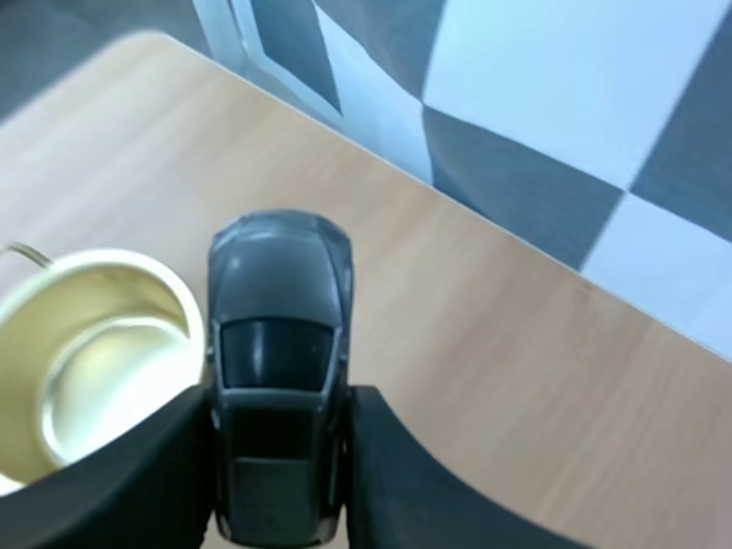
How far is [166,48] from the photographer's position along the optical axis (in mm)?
373

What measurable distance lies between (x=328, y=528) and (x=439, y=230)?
0.238 meters

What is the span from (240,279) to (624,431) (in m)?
0.266

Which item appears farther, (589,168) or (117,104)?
(117,104)

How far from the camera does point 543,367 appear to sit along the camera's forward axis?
0.307m

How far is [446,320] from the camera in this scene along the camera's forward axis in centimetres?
31.8

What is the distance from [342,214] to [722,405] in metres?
0.227

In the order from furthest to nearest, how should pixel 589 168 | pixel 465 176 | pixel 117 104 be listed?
pixel 117 104
pixel 465 176
pixel 589 168

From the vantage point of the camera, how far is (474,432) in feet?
0.998

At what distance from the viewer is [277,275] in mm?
97

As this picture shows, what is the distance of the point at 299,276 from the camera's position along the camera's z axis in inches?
3.84

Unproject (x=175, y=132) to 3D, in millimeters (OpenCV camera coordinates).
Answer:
(-126, -94, 361)

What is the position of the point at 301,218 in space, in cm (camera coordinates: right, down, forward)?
(-1.2, -1.0, 10.1)

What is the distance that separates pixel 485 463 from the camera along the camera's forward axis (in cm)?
30.0

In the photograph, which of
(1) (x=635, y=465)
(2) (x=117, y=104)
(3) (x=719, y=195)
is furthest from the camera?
(2) (x=117, y=104)

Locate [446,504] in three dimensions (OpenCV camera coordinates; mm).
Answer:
(10, 28, 68)

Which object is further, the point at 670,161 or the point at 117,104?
the point at 117,104

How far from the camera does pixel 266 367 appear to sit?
0.096 meters

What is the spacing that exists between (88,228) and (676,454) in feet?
1.197

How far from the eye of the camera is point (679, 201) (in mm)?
246

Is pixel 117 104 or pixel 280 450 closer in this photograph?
pixel 280 450
